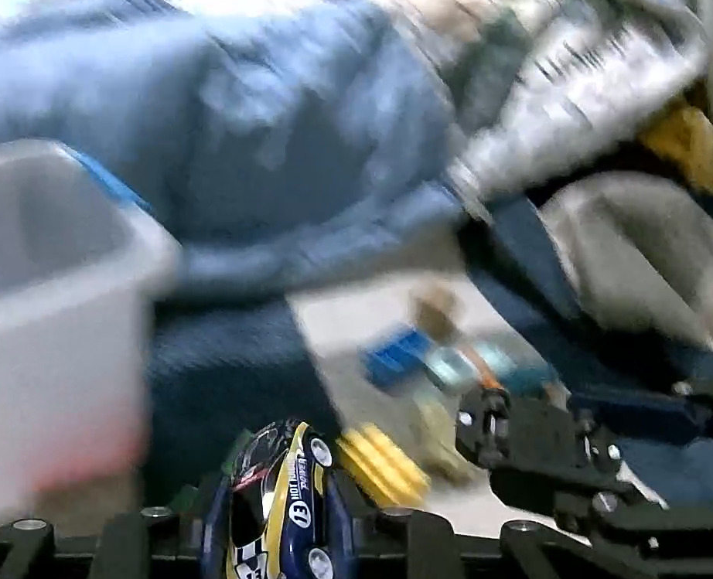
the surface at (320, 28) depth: 47.7 cm
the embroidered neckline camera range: Not found
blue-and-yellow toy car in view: Yes
